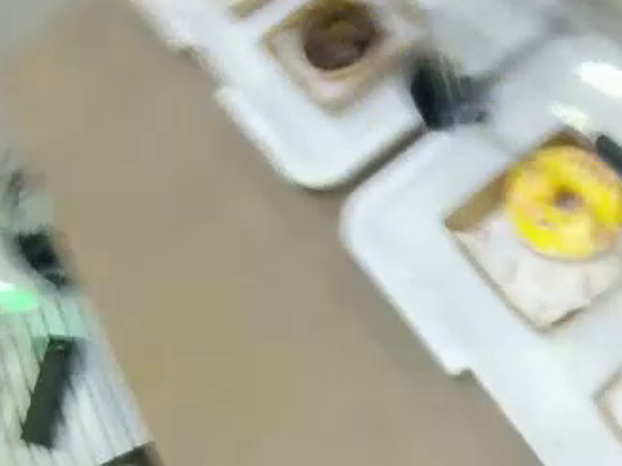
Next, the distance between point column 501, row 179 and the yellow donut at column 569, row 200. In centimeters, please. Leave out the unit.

6.0

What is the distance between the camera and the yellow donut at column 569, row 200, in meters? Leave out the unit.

0.517

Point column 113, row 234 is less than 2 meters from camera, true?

yes

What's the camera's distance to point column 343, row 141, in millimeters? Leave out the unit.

647

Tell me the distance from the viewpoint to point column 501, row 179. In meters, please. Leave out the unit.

0.550

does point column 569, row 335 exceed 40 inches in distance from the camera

no

